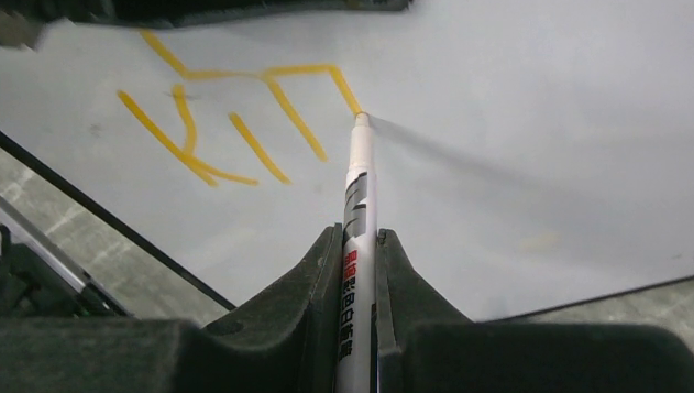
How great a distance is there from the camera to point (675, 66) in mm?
163

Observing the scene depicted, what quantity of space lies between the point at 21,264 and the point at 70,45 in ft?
1.253

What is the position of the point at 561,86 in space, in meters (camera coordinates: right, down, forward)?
(0.080, -0.041, 0.170)

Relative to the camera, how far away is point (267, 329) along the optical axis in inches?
2.86

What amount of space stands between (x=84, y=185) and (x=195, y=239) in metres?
0.055

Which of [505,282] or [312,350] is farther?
[505,282]

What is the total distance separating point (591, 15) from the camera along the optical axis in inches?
5.71

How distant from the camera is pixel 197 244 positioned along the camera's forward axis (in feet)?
0.786

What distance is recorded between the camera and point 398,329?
7.3 cm

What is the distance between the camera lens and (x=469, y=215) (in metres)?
0.237

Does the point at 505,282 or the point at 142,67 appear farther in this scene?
the point at 505,282

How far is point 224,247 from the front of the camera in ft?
0.795

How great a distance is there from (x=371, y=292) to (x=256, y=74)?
0.283ft

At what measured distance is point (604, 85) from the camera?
17.1cm

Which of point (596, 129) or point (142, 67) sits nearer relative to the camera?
point (142, 67)

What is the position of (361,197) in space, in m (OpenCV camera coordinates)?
(0.005, 0.000, 0.148)

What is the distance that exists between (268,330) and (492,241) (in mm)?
208
